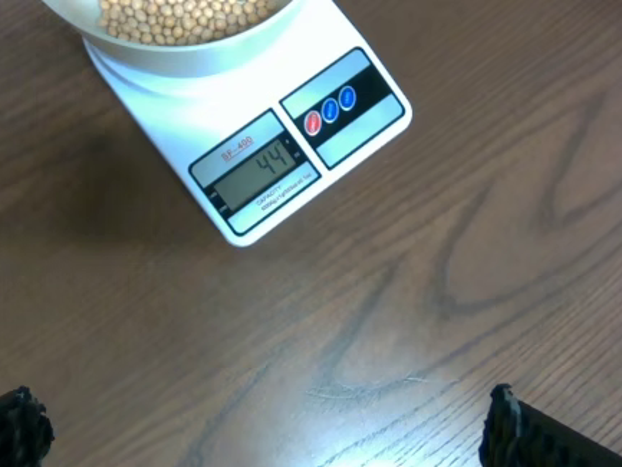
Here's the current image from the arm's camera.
### Which way should you move, and how far in each direction, so you point directly at the scale at pixel <263, 130>?
Left by 0.4 centimeters; up by 1.5 centimeters.

### Would a 10 centimeters advance of the TCP along its approach vector fall short of the scale at pixel <263, 130>?
Options: Yes | No
Yes

